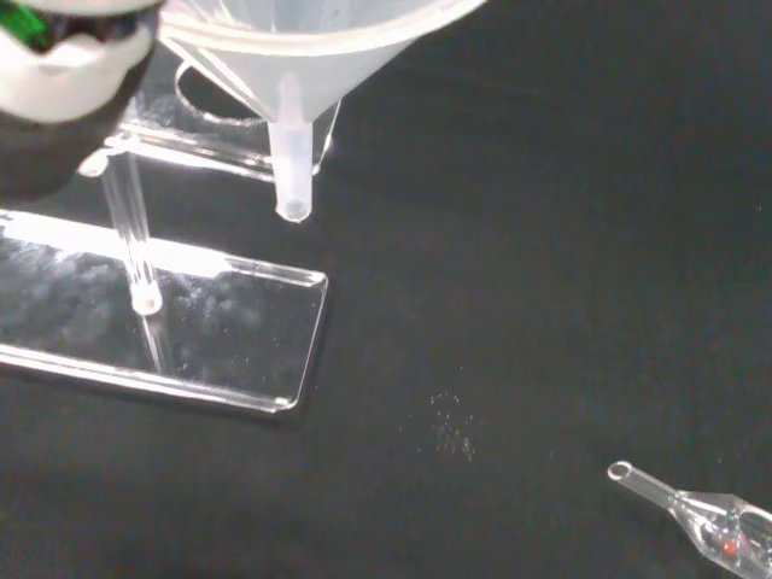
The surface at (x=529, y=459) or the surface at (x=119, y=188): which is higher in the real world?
The surface at (x=119, y=188) is higher.
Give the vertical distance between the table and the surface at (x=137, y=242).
It's 6.6 cm up.
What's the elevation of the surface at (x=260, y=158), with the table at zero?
Its height is 17.8 cm.
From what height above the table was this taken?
The camera is at 37.7 cm.
